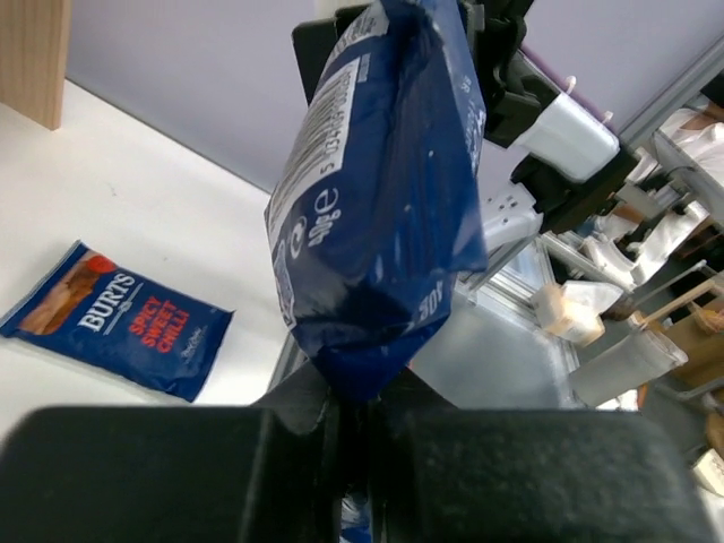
* **nearer to lens (the point at (109, 36) / the point at (420, 260)):** the point at (420, 260)
* **dist the point at (420, 260) to the point at (109, 36):** 850 millimeters
* **real distance the point at (524, 196) to the point at (114, 20):** 681 millimeters
* **depth excess of the point at (622, 278) over the point at (567, 203):** 666 millimeters
